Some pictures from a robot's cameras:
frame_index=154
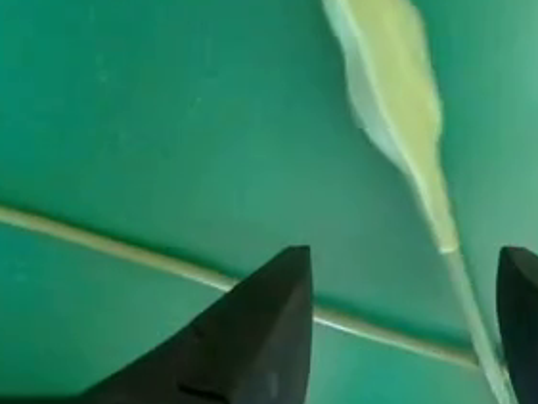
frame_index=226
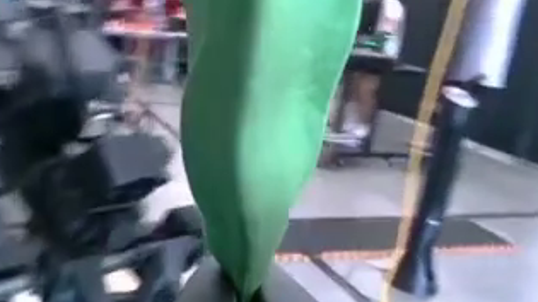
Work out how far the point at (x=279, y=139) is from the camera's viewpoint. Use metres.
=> about 0.095 meters
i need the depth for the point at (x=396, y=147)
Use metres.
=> about 5.300 meters
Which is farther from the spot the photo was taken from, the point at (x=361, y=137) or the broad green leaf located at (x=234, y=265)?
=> the point at (x=361, y=137)
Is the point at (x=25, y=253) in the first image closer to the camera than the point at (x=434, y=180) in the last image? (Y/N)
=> Y
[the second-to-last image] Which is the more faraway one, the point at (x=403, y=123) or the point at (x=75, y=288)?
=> the point at (x=75, y=288)
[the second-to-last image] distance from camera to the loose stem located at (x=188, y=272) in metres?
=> about 0.215 meters
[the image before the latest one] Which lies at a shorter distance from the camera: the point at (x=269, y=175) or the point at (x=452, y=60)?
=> the point at (x=452, y=60)
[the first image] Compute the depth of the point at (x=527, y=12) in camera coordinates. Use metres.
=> about 0.158 meters
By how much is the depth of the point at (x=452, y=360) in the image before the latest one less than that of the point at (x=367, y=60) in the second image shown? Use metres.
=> 4.882 meters
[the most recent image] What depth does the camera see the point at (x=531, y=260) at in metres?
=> about 3.651 meters
